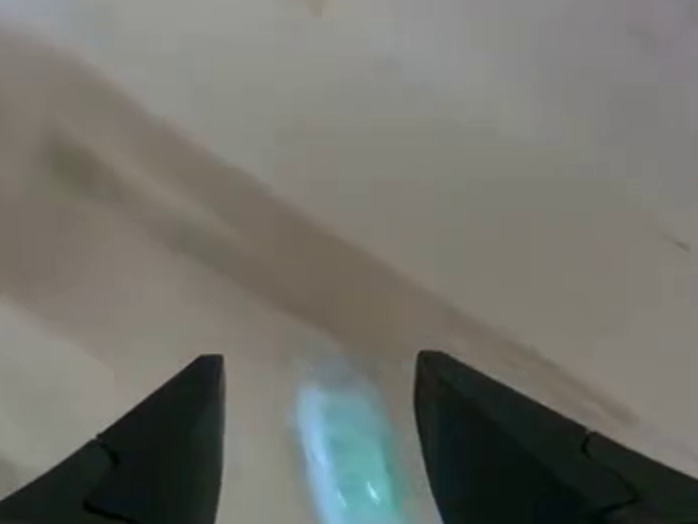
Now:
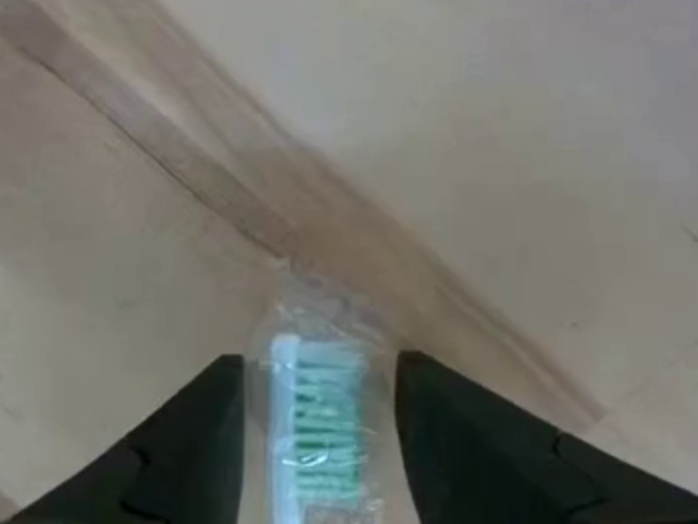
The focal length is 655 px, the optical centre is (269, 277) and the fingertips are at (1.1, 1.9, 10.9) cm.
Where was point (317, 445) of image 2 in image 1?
[356, 482]
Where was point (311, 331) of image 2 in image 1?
[331, 378]
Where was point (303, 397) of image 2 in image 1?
[335, 440]
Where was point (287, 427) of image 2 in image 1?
[326, 470]
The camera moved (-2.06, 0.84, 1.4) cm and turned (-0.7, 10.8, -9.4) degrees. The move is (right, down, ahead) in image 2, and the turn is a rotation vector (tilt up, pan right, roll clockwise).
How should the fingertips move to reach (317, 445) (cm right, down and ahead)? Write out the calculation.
In image 1: (356, 482)
Lens distortion: small
With the camera's turn undone = (356, 482) rotated by (0.7, -10.8, 9.4) degrees = (199, 474)
Parallax in x = 199 - 317 = -118 px
Pixels from centre = 199 - 269 = -70 px
Depth = (focal length * move right - pixels from centre * move ahead) / parallax = (655 * (-2.06) - (-70) * 1.4) / (-118) = (-1349.3 - (-98)) / (-118) = -1251.3 / (-118) = 10.6 cm
Right of the camera = (x - centre x) * depth / focal length = (317 - 269) * 10.6 / 655 = 0.8 cm
Down from the camera = (y - centre y) * depth / focal length = (445 - 277) * 10.6 / 655 = 2.7 cm
From the fingertips = (right, down, depth) - fingertips = (0.8, 2.7, 10.6) - (1.1, 1.9, 10.9) = (-0.3, 0.8, -0.3) cm
Would the fingertips close on that exact spot? yes
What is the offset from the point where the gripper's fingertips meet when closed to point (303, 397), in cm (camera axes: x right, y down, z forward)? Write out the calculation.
In image 1: (335, 440)
Lens distortion: small
With the camera's turn undone = (335, 440) rotated by (0.7, -10.8, 9.4) degrees = (185, 430)
Parallax in x = 185 - 303 = -118 px
Pixels from centre = 185 - 269 = -84 px
Depth = (focal length * move right - pixels from centre * move ahead) / parallax = (655 * (-2.06) - (-84) * 1.4) / (-118) = (-1349.3 - (-117.6)) / (-118) = -1231.7 / (-118) = 10.4 cm
Right of the camera = (x - centre x) * depth / focal length = (303 - 269) * 10.4 / 655 = 0.5 cm
Down from the camera = (y - centre y) * depth / focal length = (397 - 277) * 10.4 / 655 = 1.9 cm
From the fingertips = (right, down, depth) - fingertips = (0.5, 1.9, 10.4) - (1.1, 1.9, 10.9) = (-0.6, 0.0, -0.5) cm
Would the fingertips close on that exact spot? yes
